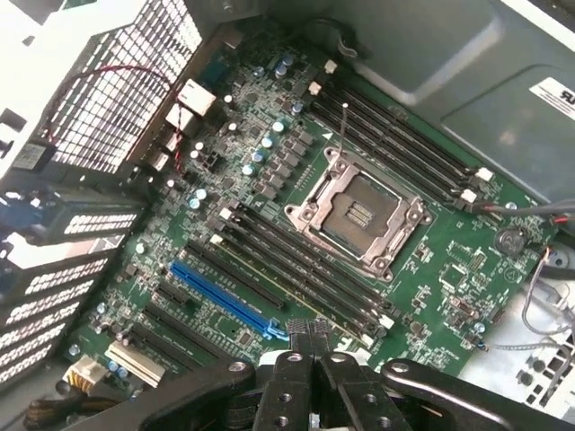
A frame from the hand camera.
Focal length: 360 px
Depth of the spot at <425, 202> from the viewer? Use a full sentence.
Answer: From the viewpoint of this photo, the spot at <425, 202> is 287 millimetres away.
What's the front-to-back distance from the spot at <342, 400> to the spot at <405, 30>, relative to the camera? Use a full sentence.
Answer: The distance from the camera to the spot at <405, 30> exceeds that to the spot at <342, 400> by 126 millimetres.
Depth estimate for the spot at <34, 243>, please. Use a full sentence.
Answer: In this image, the depth of the spot at <34, 243> is roughly 180 millimetres.
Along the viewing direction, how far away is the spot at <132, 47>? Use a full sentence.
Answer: The camera is separated from the spot at <132, 47> by 185 millimetres.
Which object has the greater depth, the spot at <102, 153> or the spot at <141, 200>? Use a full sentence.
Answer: In this photo, of the spot at <102, 153> and the spot at <141, 200>, the more distant one is the spot at <141, 200>.
